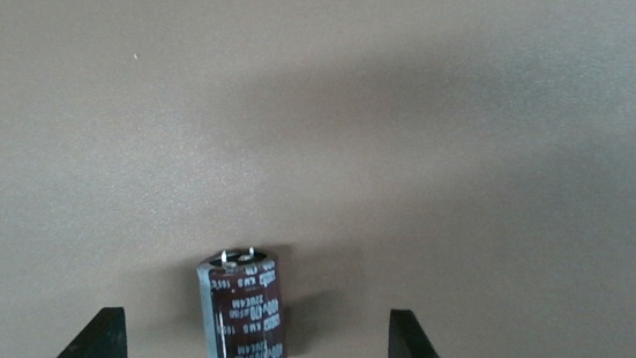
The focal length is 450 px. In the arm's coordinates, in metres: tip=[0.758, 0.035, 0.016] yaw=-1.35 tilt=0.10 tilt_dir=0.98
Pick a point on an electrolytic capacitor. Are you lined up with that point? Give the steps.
Electrolytic capacitor: pixel (239, 280)
Going straight down, the gripper lands at: (257, 333)
Offset right in the image ≈ -0.005 m
Offset up in the image ≈ 0.023 m
Image right, in the arm's axes = (cos(yaw), sin(yaw)) = (cos(-1.35), sin(-1.35)) = (0.219, -0.976)
Image up, in the arm's axes = (-sin(yaw), cos(yaw)) = (0.976, 0.219)
Move = offset right × image right + offset up × image up = -0.005 × (0.219, -0.976) + 0.023 × (0.976, 0.219) = (0.021, 0.010) m
Target = tip + move = (0.758, 0.035) + (0.021, 0.010) = (0.779, 0.045) m
Length of the move = √(0.021² + 0.010²) = 0.023 m
Lined up (within 0.02 m)? 0.023 ≥ 0.02, so no
